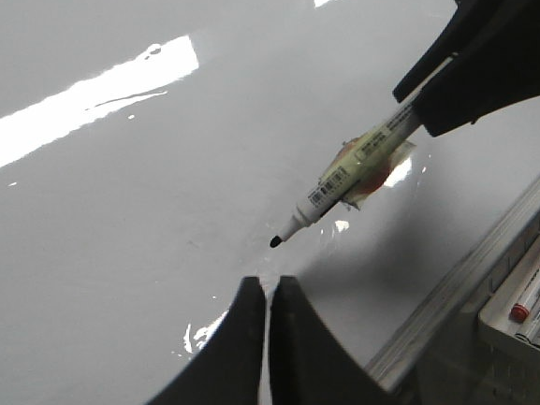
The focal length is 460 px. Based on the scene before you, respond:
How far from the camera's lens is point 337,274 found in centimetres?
30.2

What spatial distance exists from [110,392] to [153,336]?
0.03m

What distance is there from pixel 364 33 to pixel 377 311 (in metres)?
0.23

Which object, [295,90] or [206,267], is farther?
[295,90]

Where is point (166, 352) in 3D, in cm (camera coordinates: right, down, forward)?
(-5.5, 7.9, 24.9)

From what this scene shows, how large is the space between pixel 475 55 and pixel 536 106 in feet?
0.95

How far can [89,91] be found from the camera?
0.29 metres

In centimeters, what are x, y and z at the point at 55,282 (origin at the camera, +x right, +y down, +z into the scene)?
(-11.1, 4.1, 24.4)

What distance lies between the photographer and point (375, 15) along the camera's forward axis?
40.0 centimetres

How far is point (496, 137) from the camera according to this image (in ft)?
1.32

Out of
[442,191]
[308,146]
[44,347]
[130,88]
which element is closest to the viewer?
[44,347]

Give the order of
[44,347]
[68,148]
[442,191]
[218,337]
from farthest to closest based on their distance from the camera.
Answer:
[442,191] → [68,148] → [44,347] → [218,337]

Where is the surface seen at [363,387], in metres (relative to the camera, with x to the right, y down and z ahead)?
(0.014, 0.028, 0.072)

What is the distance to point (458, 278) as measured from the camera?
13.01 inches

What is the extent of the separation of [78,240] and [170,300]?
60mm

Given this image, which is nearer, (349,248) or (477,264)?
(349,248)

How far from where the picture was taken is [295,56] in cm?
35.4

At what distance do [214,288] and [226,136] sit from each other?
103mm

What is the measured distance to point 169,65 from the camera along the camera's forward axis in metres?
0.31

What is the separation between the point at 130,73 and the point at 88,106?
3.7 cm

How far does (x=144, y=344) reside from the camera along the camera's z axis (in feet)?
0.81

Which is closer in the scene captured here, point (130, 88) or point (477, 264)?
point (130, 88)

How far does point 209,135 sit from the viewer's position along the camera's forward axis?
30.6cm
